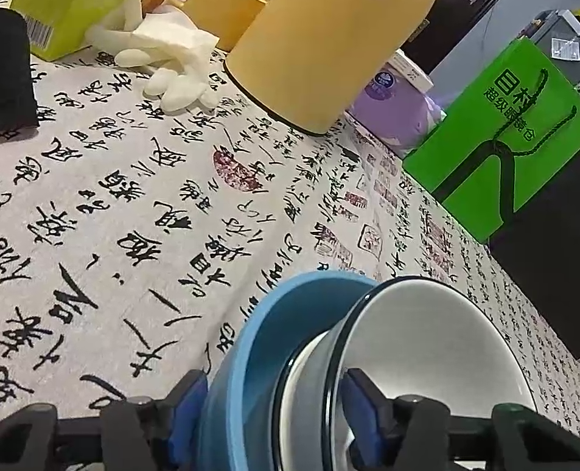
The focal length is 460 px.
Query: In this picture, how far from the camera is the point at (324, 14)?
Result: It's 39.7 cm away.
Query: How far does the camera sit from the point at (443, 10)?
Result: I'd say 416.5 cm.
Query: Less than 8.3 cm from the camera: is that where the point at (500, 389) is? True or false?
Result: False
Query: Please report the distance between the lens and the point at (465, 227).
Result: Looks like 65.5 cm.
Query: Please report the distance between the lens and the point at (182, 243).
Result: 23.3 cm.
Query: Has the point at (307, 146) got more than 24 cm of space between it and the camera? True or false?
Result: True
